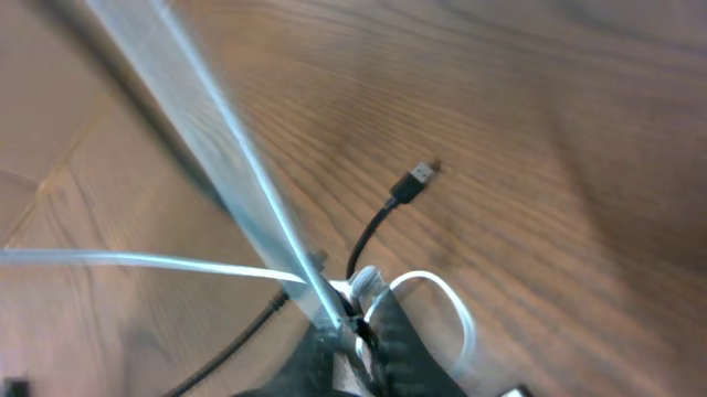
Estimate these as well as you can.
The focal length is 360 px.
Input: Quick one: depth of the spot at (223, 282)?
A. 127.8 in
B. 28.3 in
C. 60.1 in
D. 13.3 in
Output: D
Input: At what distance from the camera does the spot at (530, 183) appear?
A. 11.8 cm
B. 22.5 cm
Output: B
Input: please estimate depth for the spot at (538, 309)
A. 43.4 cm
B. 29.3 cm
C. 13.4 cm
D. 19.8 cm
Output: D
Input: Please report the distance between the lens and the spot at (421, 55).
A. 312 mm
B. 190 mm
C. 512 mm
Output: A
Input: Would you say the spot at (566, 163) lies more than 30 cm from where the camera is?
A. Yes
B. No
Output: B
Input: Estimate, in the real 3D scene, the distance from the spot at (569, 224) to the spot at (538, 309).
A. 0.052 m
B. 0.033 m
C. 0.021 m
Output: A
